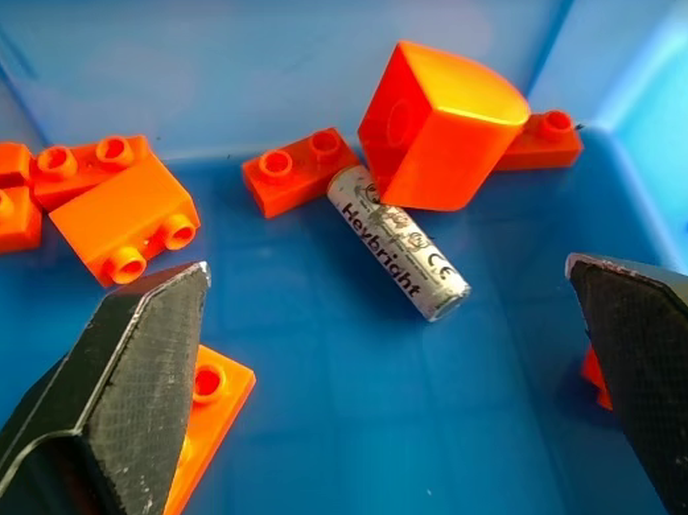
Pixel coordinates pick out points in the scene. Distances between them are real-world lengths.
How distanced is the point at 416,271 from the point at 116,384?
0.09 m

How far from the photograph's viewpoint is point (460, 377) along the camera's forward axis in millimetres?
136

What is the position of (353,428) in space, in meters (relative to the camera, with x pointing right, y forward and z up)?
(0.002, 0.127, -0.041)

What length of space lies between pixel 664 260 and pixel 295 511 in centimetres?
12.5

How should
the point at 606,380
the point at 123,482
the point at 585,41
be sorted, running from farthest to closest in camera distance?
the point at 585,41 > the point at 606,380 > the point at 123,482

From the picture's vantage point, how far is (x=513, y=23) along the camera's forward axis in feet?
0.46

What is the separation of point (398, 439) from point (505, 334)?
41mm

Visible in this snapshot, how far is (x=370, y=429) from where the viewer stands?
12.7cm

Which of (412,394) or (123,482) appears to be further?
(412,394)

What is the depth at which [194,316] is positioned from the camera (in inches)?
3.60

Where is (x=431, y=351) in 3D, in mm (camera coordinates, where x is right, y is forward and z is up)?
(23, 139, -25)

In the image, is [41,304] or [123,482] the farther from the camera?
[41,304]

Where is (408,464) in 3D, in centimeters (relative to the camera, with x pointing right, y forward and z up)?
(1.5, 12.4, -4.9)

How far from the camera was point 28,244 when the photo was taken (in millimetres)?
141

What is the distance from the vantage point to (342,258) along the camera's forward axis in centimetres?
15.1

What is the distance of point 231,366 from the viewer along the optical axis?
0.12m

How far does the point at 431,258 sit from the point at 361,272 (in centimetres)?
2.2

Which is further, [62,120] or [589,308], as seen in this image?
[62,120]

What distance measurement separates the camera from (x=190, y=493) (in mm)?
114

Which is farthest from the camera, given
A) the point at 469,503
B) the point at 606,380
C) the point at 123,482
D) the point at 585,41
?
the point at 585,41

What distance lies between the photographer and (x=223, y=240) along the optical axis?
0.15m

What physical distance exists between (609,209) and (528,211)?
0.085 feet
